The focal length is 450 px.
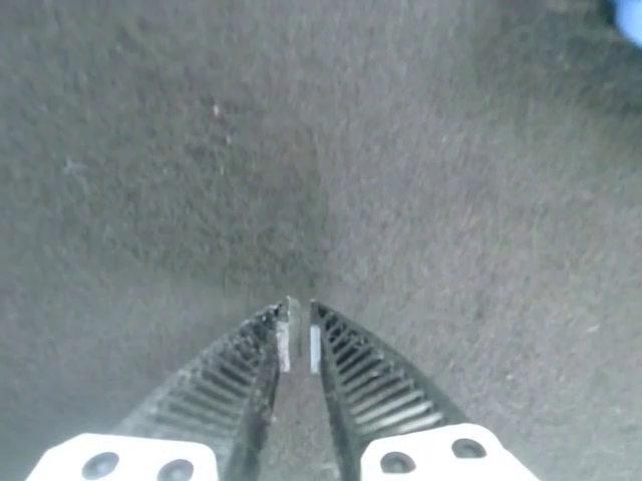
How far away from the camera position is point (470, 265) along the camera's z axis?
0.440 ft

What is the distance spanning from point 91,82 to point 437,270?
11.1 cm

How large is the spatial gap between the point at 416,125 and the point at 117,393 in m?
0.12

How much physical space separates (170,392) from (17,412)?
9.5cm

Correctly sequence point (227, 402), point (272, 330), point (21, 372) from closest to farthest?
point (227, 402)
point (272, 330)
point (21, 372)

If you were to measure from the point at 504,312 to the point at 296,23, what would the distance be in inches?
3.99

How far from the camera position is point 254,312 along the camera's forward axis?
0.14 metres

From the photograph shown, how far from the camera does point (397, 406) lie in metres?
0.09

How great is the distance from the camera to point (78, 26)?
4.80 inches

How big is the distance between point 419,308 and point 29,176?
120 millimetres

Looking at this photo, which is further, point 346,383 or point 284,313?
point 284,313

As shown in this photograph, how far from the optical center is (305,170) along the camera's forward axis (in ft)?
0.42

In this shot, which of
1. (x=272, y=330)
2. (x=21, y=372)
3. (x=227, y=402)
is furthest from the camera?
(x=21, y=372)

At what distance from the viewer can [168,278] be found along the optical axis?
137 mm

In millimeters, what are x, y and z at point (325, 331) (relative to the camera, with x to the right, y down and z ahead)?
(2, 24, 113)

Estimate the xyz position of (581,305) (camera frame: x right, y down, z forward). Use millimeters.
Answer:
(79, 21, 136)

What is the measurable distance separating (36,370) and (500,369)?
0.477 ft

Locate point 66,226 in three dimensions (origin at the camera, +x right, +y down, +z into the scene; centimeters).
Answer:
(-7.3, -0.2, 13.4)

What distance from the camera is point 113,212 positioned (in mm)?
133

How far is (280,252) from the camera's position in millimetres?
135

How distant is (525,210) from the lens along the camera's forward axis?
130 mm

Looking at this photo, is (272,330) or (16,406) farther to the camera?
(16,406)
